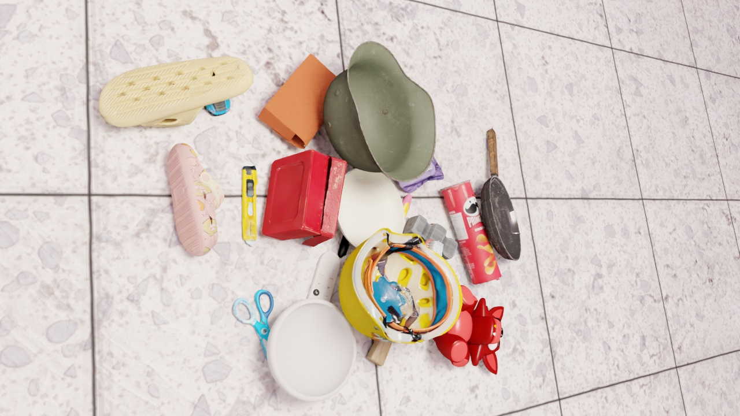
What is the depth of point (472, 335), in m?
1.071
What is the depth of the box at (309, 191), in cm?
98.2
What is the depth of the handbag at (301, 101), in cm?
106.3
